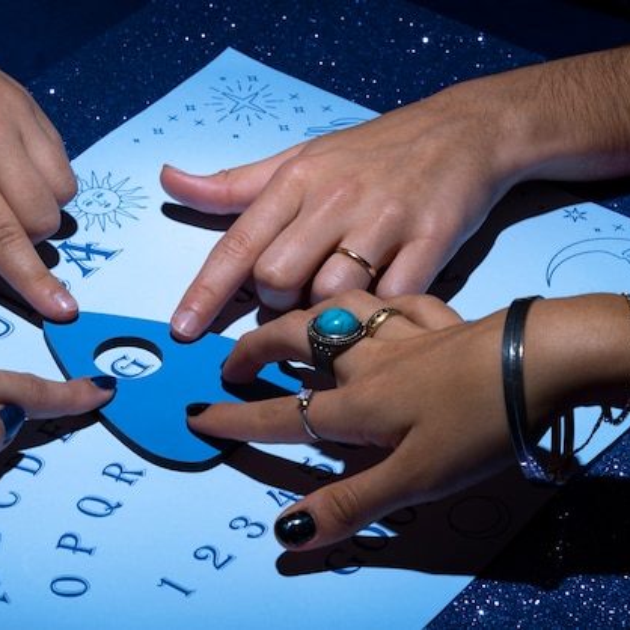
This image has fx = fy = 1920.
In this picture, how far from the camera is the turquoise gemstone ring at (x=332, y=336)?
around 68.8cm
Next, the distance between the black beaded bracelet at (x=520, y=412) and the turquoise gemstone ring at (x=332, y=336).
around 8.2cm
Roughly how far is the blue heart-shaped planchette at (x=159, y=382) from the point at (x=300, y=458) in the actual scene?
around 6.4cm
